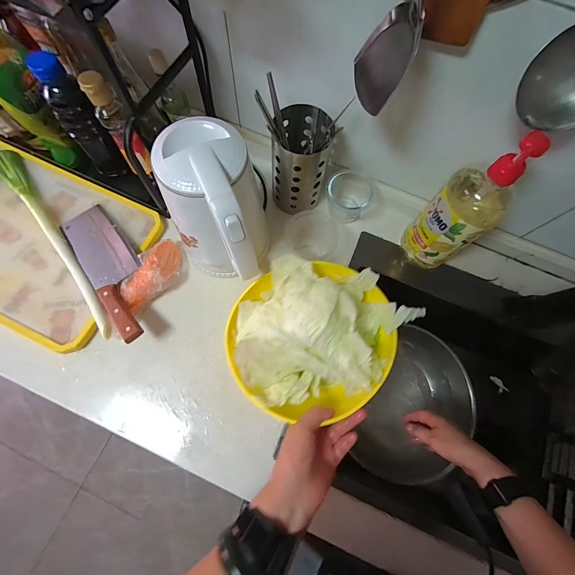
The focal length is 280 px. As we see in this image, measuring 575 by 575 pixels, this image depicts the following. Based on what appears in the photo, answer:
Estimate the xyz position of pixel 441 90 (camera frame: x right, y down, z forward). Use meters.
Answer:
(0.214, -0.273, 0.390)

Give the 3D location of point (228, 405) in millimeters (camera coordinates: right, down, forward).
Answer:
(-101, 201, 479)

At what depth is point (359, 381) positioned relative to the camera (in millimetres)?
384

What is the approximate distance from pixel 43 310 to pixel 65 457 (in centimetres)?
106.4

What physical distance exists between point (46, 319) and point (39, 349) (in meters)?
0.050

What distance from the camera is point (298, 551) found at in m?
0.267

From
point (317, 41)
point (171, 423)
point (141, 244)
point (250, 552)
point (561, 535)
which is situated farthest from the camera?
point (141, 244)

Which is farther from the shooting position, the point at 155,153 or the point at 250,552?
the point at 155,153

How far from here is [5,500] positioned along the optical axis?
1143 mm

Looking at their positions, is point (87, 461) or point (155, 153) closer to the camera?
point (155, 153)

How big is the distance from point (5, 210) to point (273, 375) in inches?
24.18

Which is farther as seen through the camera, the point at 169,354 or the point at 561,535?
the point at 169,354

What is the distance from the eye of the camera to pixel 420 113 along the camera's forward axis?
0.429m

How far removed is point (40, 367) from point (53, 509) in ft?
3.690

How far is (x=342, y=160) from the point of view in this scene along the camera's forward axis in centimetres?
56.0

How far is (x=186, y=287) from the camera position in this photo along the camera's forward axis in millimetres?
531

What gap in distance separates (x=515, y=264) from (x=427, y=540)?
1.786 ft

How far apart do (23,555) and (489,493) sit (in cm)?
166.5

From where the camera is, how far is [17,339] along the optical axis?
47.9 cm

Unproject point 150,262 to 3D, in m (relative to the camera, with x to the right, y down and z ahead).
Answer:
(-0.239, -0.043, 0.490)

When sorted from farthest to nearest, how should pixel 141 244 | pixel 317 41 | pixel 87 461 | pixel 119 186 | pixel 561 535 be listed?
pixel 87 461 → pixel 119 186 → pixel 141 244 → pixel 317 41 → pixel 561 535

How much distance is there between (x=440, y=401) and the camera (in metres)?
0.662

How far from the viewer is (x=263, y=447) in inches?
17.80
